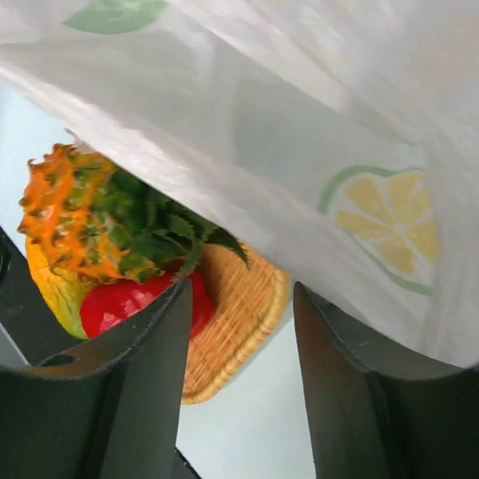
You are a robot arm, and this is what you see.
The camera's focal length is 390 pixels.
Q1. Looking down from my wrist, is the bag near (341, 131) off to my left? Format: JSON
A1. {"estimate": false}

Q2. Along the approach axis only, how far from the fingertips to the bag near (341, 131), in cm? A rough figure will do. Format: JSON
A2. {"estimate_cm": 12}

